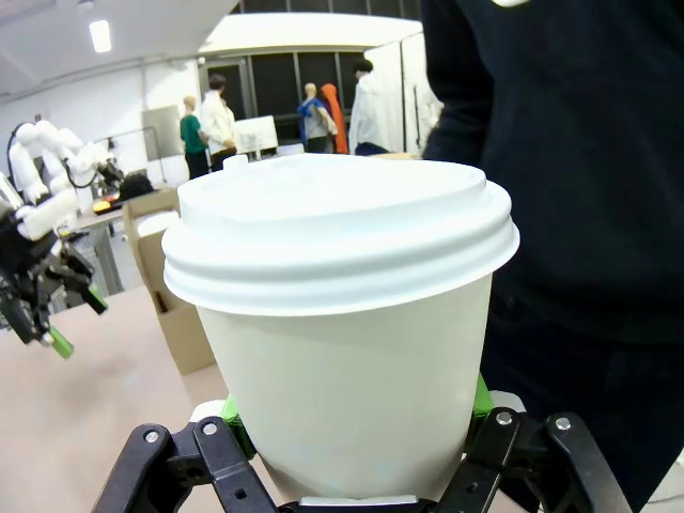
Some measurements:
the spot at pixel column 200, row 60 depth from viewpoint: 5.34 meters.
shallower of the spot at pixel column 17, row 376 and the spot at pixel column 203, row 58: The spot at pixel column 17, row 376.
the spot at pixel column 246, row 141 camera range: 4.64 meters.
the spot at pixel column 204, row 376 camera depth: 0.47 meters.
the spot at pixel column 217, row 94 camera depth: 3.78 meters.
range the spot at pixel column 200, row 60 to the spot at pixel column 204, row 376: 6.31 meters.
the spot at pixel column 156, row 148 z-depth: 5.41 meters.
